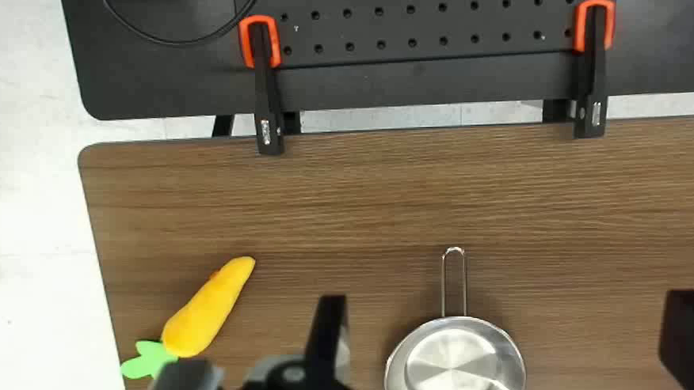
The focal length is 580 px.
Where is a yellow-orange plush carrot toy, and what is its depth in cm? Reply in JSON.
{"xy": [207, 314], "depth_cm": 50.6}
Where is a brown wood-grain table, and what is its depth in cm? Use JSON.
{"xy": [613, 199], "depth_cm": 53.3}
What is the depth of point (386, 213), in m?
0.53
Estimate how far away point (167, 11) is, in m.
0.47
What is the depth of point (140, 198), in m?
0.52
